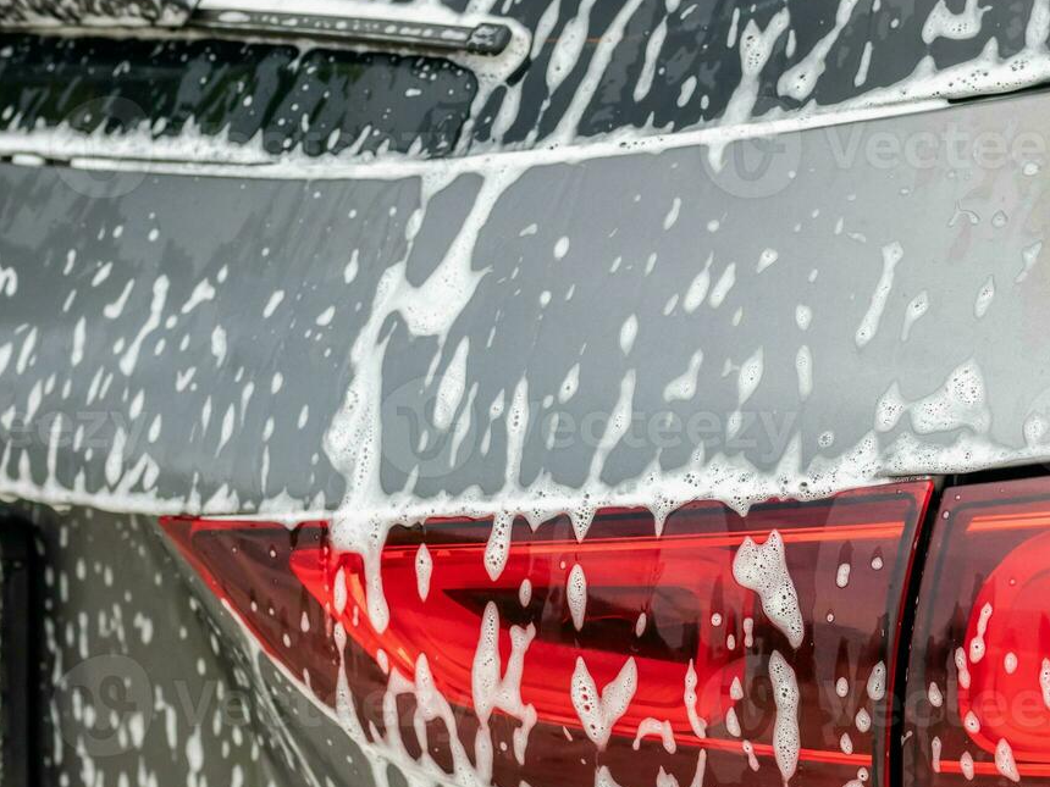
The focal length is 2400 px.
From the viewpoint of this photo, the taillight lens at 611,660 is 96.8 cm away.
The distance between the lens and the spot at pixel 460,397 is 100.6 cm.
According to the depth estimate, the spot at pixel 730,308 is 97.0 cm from the camera.
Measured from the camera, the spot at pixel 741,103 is 102.0 cm away.
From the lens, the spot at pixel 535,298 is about 101.0 cm away.
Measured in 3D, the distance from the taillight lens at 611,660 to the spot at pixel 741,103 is 24.4 cm.
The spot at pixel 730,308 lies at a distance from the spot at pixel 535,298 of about 9.3 cm.
